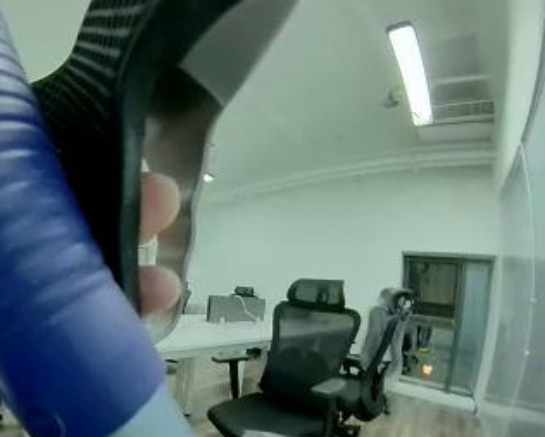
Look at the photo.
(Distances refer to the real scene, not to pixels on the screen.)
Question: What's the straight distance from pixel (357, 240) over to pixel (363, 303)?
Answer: That's roughly 3.1 ft.

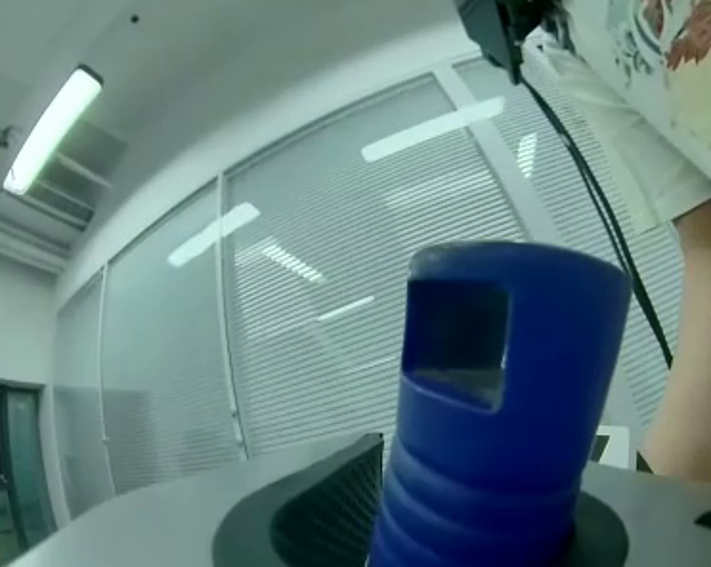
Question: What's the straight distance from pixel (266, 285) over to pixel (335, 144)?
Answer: That's roughly 2.5 ft.

